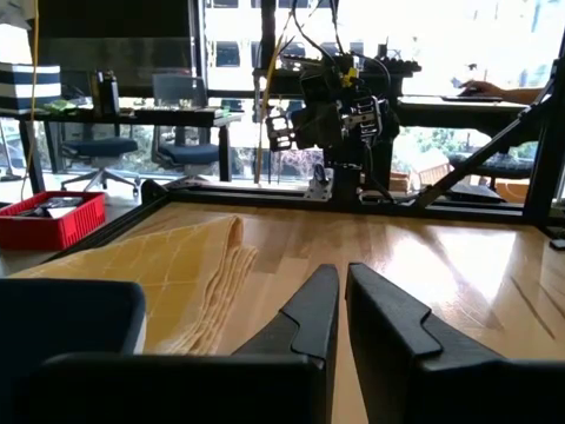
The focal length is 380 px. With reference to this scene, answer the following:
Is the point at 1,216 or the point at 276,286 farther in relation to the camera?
the point at 1,216

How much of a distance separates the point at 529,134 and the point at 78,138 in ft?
10.63

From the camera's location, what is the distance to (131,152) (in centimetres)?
320.9

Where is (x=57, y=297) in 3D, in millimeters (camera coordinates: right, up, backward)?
(-134, -51, -229)

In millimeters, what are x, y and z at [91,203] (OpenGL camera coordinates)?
(-1285, 58, -2599)

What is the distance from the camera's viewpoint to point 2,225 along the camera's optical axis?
7.554 feet

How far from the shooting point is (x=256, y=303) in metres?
0.42

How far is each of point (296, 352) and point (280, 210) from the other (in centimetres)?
73.0

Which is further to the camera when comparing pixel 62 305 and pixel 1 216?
pixel 1 216

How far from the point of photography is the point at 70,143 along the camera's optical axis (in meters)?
3.08

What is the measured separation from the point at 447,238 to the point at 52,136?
330.0 centimetres

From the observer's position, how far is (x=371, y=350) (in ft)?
0.25

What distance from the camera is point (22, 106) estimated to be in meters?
2.10

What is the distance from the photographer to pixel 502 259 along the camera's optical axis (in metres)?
0.58

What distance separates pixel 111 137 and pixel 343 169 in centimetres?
290.5

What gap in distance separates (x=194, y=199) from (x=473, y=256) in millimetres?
577

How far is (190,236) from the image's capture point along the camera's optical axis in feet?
1.31

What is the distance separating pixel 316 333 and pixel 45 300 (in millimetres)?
222

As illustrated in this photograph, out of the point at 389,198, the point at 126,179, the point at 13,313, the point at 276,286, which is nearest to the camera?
the point at 13,313

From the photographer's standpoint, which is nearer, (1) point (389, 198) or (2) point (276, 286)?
(2) point (276, 286)

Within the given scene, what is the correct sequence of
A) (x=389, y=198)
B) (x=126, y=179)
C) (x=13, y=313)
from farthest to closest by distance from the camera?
(x=126, y=179)
(x=389, y=198)
(x=13, y=313)

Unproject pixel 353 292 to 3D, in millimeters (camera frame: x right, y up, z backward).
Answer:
(18, -20, -94)

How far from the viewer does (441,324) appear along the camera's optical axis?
0.07 metres
